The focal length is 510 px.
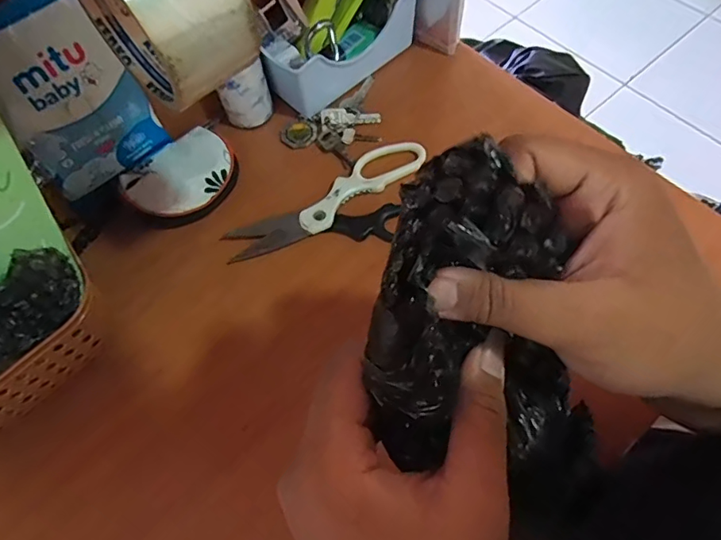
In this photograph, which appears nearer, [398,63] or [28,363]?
[28,363]

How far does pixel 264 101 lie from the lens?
0.493 m

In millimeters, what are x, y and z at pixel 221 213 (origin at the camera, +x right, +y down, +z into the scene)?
(-127, -52, 467)

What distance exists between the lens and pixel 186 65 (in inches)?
8.88

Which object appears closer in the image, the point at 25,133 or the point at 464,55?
the point at 25,133

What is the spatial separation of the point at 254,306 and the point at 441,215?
278 millimetres

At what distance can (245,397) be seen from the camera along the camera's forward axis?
0.396m

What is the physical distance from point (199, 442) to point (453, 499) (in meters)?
0.263

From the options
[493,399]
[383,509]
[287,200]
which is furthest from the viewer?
[287,200]

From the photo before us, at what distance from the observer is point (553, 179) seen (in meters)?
0.184

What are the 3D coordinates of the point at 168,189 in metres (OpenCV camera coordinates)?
(-0.171, -0.072, 0.455)

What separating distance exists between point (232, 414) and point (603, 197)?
12.29 inches

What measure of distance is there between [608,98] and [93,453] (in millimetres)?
1586

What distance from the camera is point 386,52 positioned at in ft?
1.733

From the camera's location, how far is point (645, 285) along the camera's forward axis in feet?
0.572

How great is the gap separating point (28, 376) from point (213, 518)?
0.160m

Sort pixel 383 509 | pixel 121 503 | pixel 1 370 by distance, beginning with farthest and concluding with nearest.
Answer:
1. pixel 121 503
2. pixel 1 370
3. pixel 383 509

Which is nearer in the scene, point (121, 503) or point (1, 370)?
point (1, 370)

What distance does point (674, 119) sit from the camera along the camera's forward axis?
137.4 centimetres

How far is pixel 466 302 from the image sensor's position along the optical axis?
18.2 centimetres

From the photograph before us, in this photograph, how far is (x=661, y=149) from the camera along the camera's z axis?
1470 mm

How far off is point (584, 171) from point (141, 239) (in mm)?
395

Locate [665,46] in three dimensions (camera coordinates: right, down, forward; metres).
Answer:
(1.052, -0.770, 1.757)
